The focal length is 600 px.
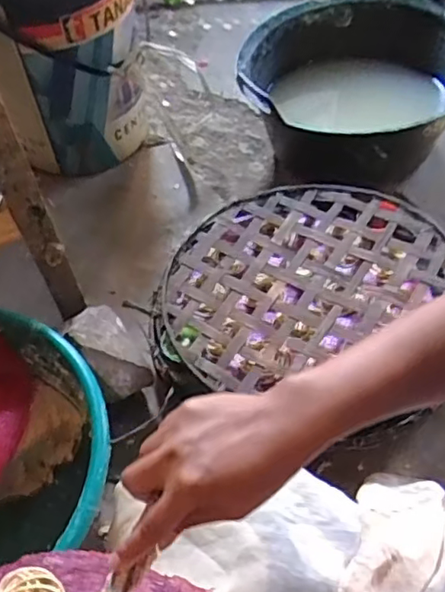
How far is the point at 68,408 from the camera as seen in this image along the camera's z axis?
30.71 inches

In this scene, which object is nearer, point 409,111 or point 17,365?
point 17,365

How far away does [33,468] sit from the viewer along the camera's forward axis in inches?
30.99

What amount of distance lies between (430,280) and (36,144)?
78.7cm

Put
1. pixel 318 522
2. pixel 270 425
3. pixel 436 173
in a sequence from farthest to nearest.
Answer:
pixel 436 173, pixel 318 522, pixel 270 425

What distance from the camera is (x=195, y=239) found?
94.6 centimetres

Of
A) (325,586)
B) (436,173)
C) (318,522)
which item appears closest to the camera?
(325,586)

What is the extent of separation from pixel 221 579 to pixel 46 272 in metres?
0.49

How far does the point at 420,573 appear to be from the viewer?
1.731ft

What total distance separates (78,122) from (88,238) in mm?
219

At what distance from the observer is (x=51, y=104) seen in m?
1.11

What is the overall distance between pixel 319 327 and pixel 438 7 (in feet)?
2.27

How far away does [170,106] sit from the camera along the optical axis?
4.439 feet

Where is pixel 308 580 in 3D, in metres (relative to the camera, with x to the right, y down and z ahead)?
(0.082, 0.271, 0.544)

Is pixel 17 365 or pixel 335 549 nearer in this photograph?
pixel 335 549

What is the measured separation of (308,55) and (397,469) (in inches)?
33.42

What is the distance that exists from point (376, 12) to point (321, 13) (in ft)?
0.33

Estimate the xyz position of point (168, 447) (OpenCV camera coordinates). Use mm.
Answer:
(-36, 103, 395)

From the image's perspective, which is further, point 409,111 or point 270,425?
point 409,111

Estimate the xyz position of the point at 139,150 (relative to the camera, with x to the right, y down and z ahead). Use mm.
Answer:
(-172, -292, 1266)

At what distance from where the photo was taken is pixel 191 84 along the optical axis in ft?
4.63

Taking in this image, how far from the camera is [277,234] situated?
0.93m
